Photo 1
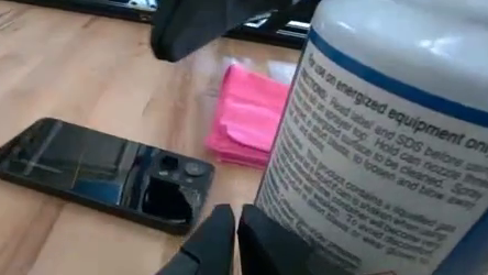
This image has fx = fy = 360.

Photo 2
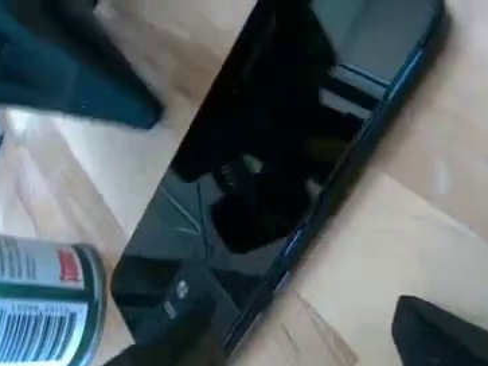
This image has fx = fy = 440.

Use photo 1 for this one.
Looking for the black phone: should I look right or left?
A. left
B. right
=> A. left
